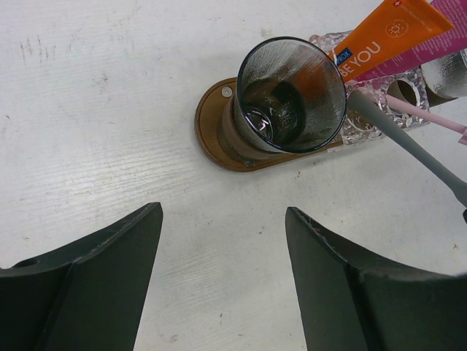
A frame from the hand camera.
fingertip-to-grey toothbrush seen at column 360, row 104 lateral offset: 11.3 cm right
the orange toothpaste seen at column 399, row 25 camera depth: 19.5 cm
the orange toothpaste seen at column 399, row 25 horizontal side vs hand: Right
